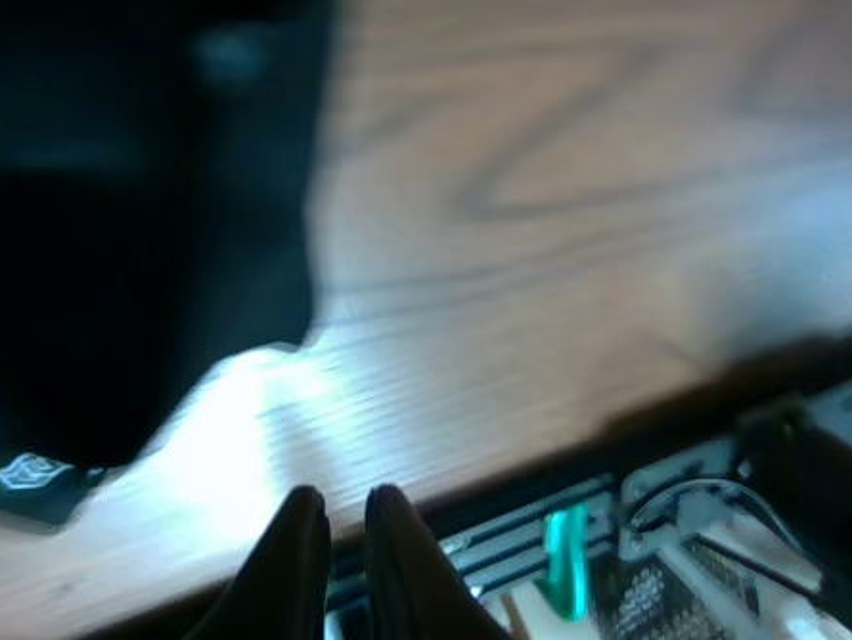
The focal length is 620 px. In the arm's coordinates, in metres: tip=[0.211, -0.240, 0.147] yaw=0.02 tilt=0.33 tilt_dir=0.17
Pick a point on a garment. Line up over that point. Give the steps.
Garment: pixel (25, 115)
Where the gripper would land: (214, 233)
Gap right in the picture ≈ -0.055 m
Gap up in the picture ≈ 0.043 m
Picture right, in the arm's axes = (cos(yaw), sin(yaw)) = (cos(0.02), sin(0.02)) = (1.000, 0.020)
Picture up, in the arm's axes = (-sin(yaw), cos(yaw)) = (-0.020, 1.000)
Move = gap right × picture right + gap up × picture up = -0.055 × (1.000, 0.020) + 0.043 × (-0.020, 1.000) = (-0.056, 0.042) m
New position = tip + move = (0.211, -0.240) + (-0.056, 0.042) = (0.155, -0.198) m
Length of the move = √((-0.056)² + 0.042²) = 0.070 m
Lined up before moving (within 0.02 m)? 0.070 ≥ 0.02, so no
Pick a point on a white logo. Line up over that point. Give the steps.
White logo: pixel (29, 474)
Where the gripper would land: (214, 233)
Gap right in the picture ≈ -0.076 m
Gap up in the picture ≈ -0.086 m
Picture right, in the arm's axes = (cos(yaw), sin(yaw)) = (cos(0.02), sin(0.02)) = (1.000, 0.020)
Picture up, in the arm's axes = (-sin(yaw), cos(yaw)) = (-0.020, 1.000)
Move = gap right × picture right + gap up × picture up = -0.076 × (1.000, 0.020) + (-0.086) × (-0.020, 1.000) = (-0.074, -0.088) m
New position = tip + move = (0.211, -0.240) + (-0.074, -0.088) = (0.137, -0.328) m
Length of the move = √((-0.074)² + (-0.088)²) = 0.115 m
Lined up before moving (within 0.02 m)? 0.115 ≥ 0.02, so no
